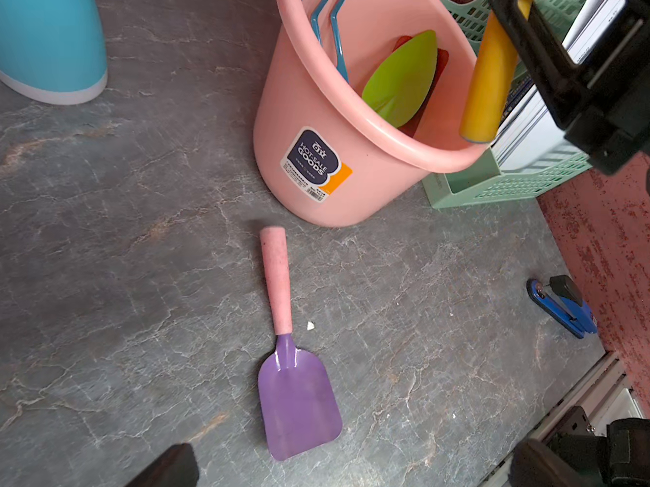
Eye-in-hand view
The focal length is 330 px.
The real width of the purple blade is roughly 6.8 cm.
